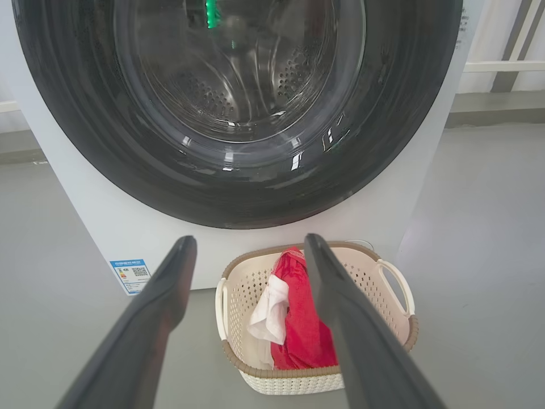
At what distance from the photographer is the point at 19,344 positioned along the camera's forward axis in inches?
21.11

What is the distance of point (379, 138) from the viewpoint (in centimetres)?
38.2

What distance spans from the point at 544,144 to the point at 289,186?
1278mm

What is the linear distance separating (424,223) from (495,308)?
26.2 centimetres

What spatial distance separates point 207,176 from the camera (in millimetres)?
415

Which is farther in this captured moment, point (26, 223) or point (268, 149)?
point (26, 223)

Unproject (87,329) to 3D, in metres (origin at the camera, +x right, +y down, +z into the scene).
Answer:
(-0.392, 0.268, 0.560)

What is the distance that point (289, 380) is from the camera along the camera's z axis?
37.2cm

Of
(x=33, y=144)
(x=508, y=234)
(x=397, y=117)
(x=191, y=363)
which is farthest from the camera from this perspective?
(x=33, y=144)

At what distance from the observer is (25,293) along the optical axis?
2.080 feet

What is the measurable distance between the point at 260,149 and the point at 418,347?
1.479ft

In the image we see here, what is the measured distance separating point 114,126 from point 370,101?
335mm

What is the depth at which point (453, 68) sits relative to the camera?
0.372 m

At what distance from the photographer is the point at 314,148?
41.7cm

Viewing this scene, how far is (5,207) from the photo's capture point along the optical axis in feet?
3.017

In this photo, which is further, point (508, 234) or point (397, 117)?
point (508, 234)

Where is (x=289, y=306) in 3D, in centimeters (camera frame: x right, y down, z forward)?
(2.6, 15.8, 43.8)

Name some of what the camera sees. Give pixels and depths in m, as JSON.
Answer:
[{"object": "washing machine door", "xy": [159, 165], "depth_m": 0.388}]
